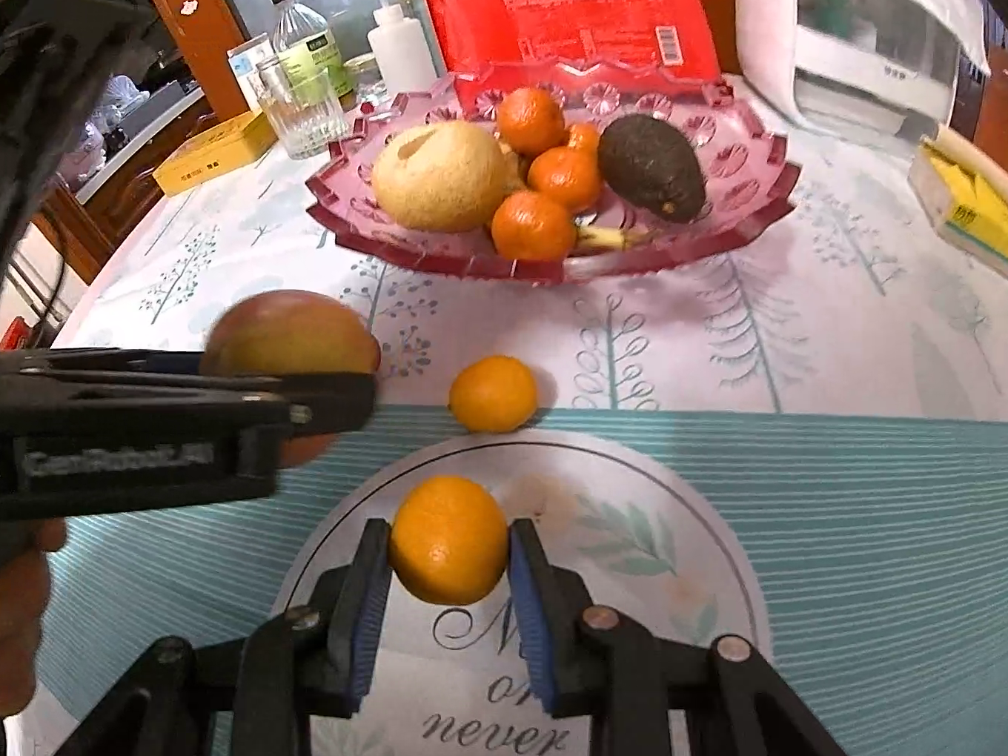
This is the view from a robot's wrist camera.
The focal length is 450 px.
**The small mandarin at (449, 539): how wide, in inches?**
About 1.2 inches.

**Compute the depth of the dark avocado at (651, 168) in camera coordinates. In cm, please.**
19.2 centimetres or so.

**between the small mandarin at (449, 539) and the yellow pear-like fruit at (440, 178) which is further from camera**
The more distant is the yellow pear-like fruit.

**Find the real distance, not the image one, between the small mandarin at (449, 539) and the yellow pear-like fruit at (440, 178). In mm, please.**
Straight line: 165 millimetres.

